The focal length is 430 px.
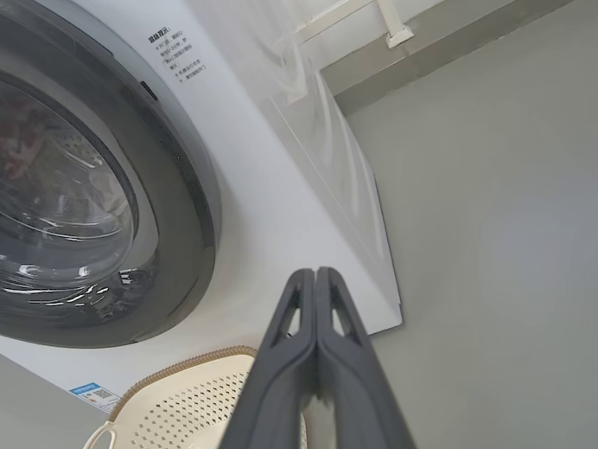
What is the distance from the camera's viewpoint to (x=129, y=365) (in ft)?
2.109

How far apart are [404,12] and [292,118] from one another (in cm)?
71.6

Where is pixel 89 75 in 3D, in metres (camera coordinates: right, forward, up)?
(-0.157, 0.312, 0.111)

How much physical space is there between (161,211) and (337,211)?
18.4cm

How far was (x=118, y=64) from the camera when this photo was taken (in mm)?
322

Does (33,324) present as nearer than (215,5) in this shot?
No

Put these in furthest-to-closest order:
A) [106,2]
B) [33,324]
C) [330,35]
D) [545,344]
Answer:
[330,35] > [33,324] > [545,344] > [106,2]

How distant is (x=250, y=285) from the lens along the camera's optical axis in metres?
0.516

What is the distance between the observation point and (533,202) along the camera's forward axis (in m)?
0.594

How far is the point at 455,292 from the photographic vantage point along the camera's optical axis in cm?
56.5

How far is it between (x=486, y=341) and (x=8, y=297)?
1.909 feet

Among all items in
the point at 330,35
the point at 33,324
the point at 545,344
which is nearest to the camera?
the point at 545,344

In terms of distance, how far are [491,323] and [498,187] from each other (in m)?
0.237

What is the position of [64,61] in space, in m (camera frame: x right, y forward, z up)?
(-0.174, 0.308, 0.121)

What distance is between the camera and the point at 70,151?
41.9 cm

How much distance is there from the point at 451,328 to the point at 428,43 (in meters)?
0.648

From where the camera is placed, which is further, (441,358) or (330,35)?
(330,35)

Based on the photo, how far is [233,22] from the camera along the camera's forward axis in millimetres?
392

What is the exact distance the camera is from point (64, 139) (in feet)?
1.339

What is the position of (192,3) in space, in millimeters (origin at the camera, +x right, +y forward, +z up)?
(-83, 325, 174)

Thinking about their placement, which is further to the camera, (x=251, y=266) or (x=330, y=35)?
(x=330, y=35)

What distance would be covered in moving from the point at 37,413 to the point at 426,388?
85.4 centimetres

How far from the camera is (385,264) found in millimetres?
578
